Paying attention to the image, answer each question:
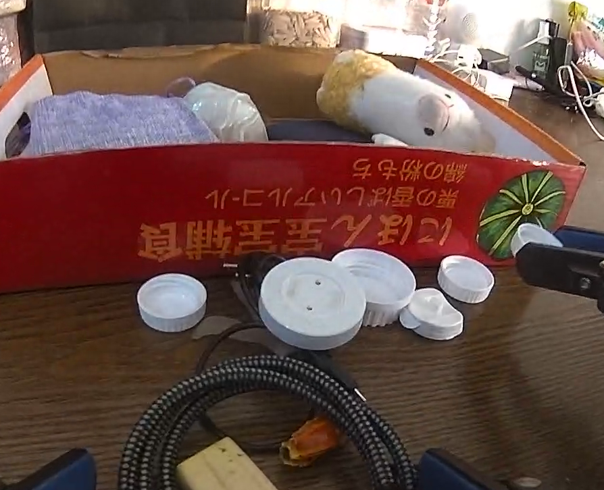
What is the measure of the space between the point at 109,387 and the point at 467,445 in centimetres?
13.9

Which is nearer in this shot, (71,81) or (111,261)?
(111,261)

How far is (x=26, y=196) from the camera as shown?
185mm

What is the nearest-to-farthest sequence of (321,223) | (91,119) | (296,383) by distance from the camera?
1. (296,383)
2. (321,223)
3. (91,119)

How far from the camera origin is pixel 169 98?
301 millimetres

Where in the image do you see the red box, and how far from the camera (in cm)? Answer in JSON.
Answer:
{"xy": [192, 216], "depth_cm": 21.2}

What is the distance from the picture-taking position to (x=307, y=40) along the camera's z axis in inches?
23.72

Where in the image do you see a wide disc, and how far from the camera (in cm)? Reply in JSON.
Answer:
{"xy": [310, 302], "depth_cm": 18.6}

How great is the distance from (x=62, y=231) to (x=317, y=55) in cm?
28.7

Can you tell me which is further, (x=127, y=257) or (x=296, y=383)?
(x=127, y=257)

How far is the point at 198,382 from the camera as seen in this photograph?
0.507ft

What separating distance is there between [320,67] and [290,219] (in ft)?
0.78

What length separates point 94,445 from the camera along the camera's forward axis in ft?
0.50

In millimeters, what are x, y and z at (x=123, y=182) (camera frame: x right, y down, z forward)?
(-71, -27, 194)

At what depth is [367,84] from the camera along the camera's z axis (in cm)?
32.8

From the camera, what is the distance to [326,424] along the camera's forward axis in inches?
6.25

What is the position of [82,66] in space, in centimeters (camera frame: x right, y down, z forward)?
(-16.9, -14.9, 35.9)

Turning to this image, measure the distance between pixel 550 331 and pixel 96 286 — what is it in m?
0.23

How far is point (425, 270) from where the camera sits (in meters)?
0.27
